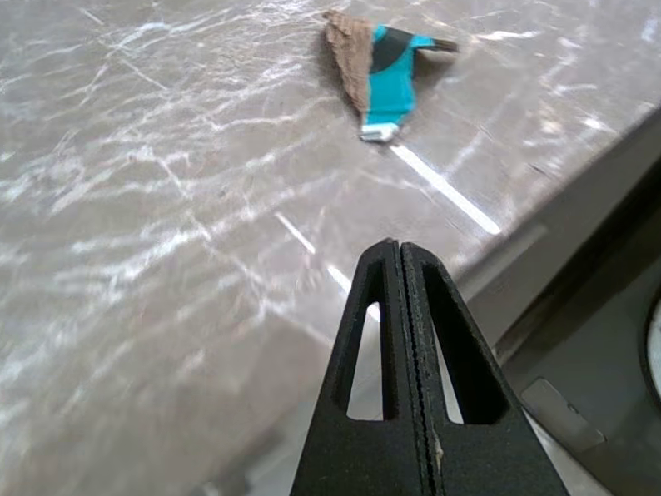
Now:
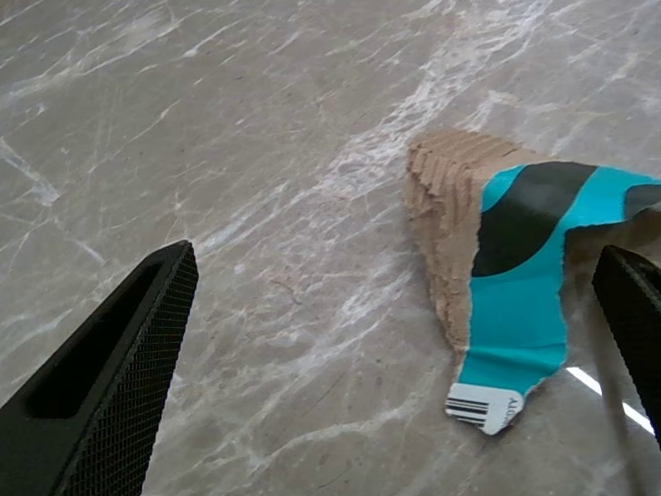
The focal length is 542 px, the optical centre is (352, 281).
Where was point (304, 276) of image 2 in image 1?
[241, 56]
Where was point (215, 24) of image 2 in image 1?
out of view
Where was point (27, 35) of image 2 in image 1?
out of view
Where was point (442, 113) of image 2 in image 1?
out of view
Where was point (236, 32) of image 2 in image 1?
out of view
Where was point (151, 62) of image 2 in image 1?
out of view
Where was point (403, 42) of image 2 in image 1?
out of view
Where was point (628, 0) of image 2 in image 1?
out of view
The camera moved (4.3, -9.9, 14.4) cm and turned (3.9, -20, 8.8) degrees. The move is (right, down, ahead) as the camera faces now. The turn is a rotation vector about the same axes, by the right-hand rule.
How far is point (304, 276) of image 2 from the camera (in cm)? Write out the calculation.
In image 1: (241, 56)
Lens distortion: small
With the camera's turn undone = (241, 56) rotated by (-3.9, 20, -8.8) degrees = (403, 107)
Parallax in y = 107 − 276 = -169 px
Pixels from centre = 107 − 281 = -174 px
Depth = (focal length × move down − pixels from centre × move ahead) / parallax = (542 × (-9.9) − (-174) × 14.4) / (-169) = (-5365.8 − (-2505.6)) / (-169) = -2860.2 / (-169) = 16.9 cm
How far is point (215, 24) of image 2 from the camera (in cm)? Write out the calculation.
In image 1: out of view, so can't triangulate
Estimated depth ≈ 27.4 cm
